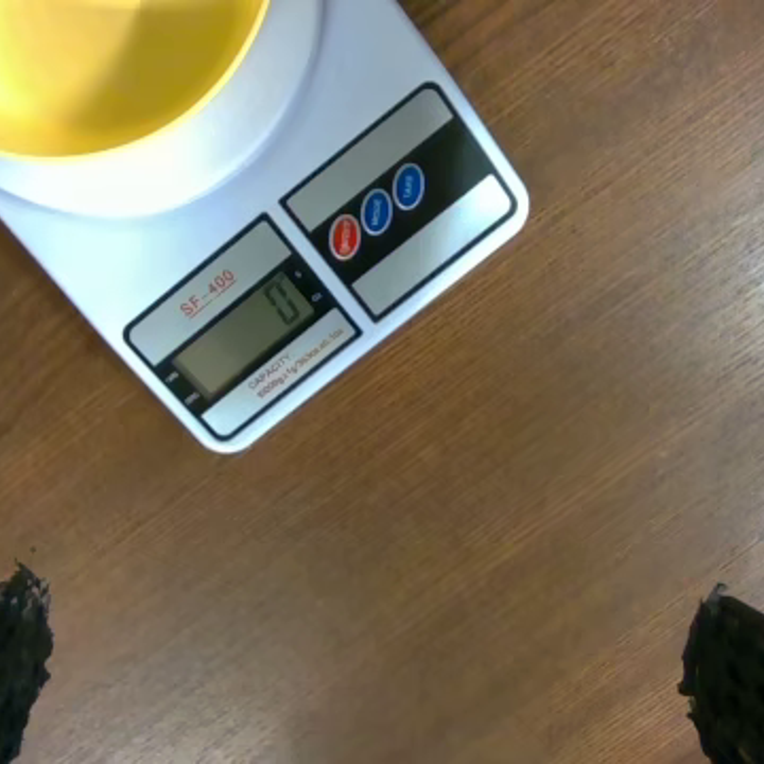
For the display to end up at the pale-yellow bowl near (35, 77), does it shift right or left? -> left
Does the display measure less than 3.9 cm in width? Return a boolean. -> true
To end up at the white scale near (247, 255), should the pale-yellow bowl near (35, 77) be nudged left or right? -> right
